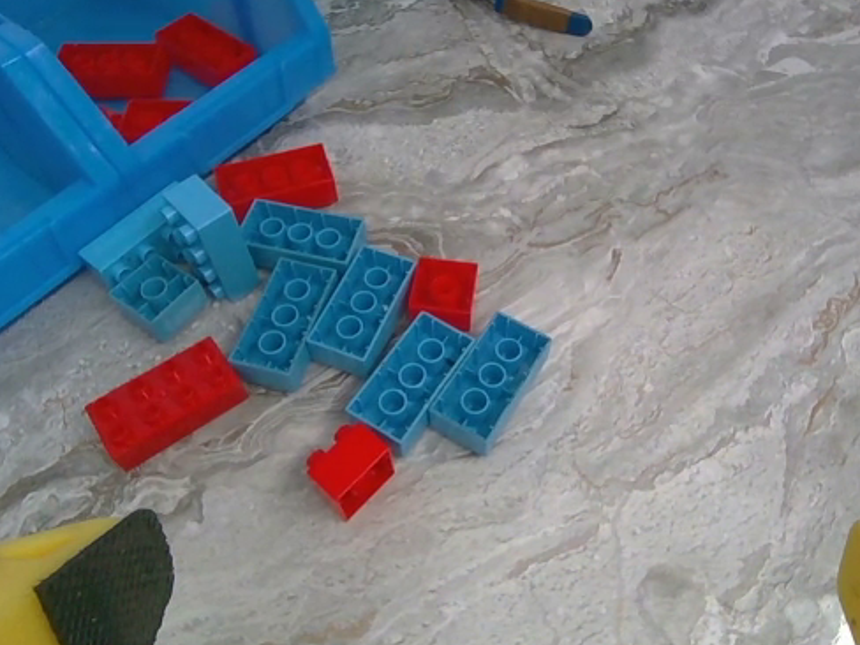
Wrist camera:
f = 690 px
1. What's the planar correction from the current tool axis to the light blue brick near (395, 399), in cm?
It's 4.7 centimeters to the left and 10.9 centimeters down in the gripper's frame.
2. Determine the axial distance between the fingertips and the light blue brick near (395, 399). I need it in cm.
20.1 centimeters forward.
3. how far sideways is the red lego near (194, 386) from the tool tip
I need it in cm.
My estimate is 14.1 centimeters to the left.
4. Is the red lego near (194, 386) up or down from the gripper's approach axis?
For pointing at the red lego near (194, 386), the required vertical shift in gripper coordinates is down.
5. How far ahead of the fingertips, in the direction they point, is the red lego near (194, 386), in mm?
Close to 203 millimeters.
